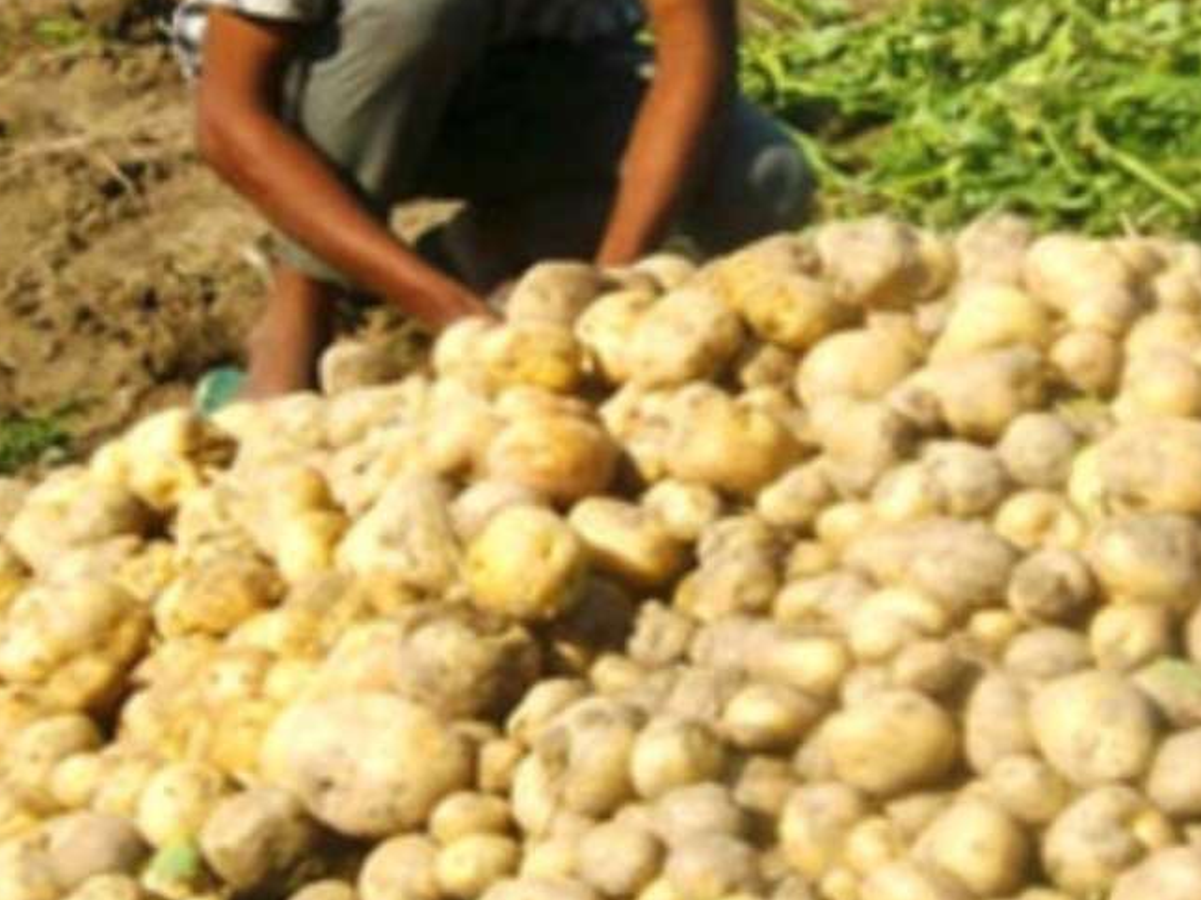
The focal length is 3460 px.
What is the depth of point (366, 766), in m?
3.436
